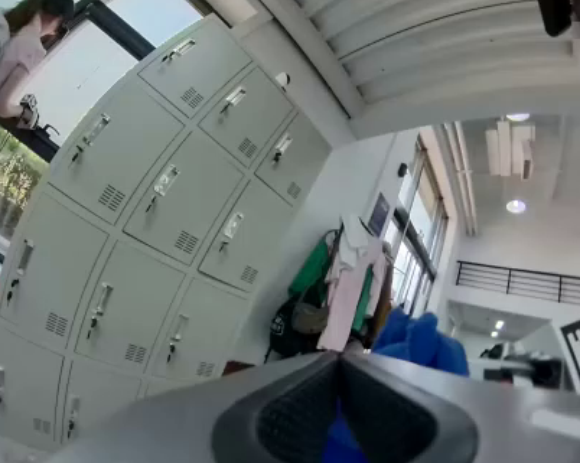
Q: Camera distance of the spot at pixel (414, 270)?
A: 377.8 cm
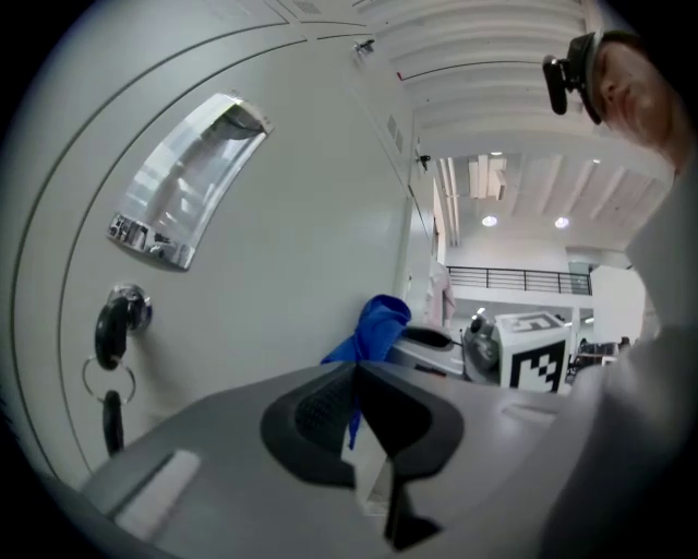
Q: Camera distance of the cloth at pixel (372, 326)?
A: 15.1 cm
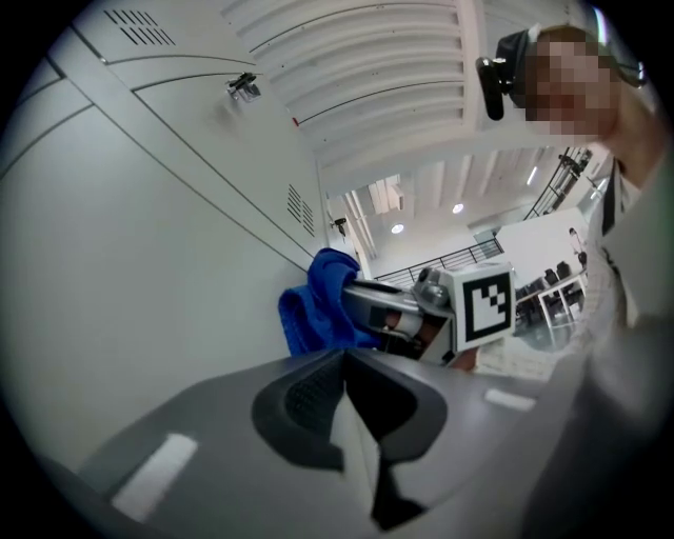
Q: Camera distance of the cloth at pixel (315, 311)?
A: 12.9 cm
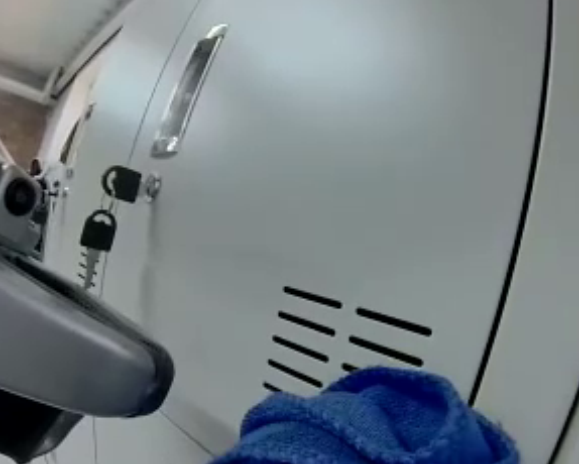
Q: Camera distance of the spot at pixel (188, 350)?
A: 16.2 cm
